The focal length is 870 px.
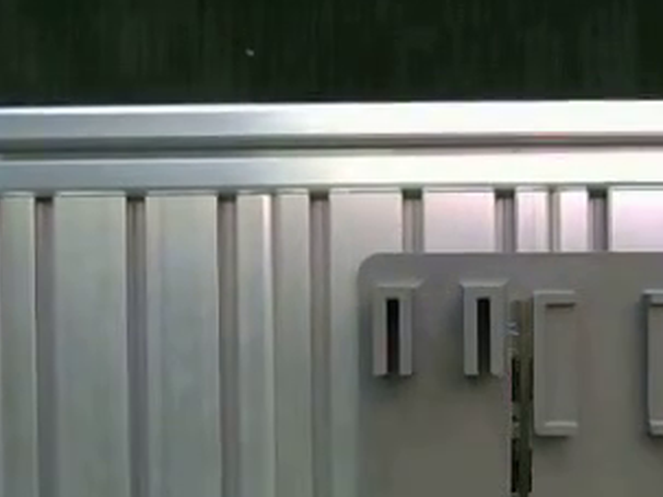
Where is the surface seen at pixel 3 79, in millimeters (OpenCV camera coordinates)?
(-445, -229, 1288)

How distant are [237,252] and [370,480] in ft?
0.369

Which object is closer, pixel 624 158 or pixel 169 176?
pixel 624 158

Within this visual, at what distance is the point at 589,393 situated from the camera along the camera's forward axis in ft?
1.148

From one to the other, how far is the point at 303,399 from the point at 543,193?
5.33 inches

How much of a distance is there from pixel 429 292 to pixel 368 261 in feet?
0.095

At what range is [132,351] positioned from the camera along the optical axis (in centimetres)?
38.7

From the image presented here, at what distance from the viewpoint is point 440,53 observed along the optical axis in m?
1.201

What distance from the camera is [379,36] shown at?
1215 millimetres

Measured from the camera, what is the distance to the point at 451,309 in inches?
14.22

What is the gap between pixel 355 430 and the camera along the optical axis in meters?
0.368

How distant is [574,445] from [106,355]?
203mm

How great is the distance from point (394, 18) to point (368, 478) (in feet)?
3.115

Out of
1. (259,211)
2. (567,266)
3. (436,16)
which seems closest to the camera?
(567,266)

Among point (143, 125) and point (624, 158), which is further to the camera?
point (143, 125)

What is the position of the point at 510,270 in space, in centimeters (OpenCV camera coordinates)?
(7.5, 0.9, 35.9)

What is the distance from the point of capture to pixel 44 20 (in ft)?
4.224

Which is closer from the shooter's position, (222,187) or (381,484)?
(381,484)

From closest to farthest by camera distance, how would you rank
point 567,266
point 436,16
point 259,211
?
point 567,266 < point 259,211 < point 436,16

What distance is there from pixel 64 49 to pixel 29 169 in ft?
3.094

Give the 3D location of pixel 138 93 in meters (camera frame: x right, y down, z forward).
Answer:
(-0.258, -0.210, 1.258)

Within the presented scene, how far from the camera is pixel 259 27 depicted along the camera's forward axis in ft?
4.070

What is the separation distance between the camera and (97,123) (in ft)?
1.289
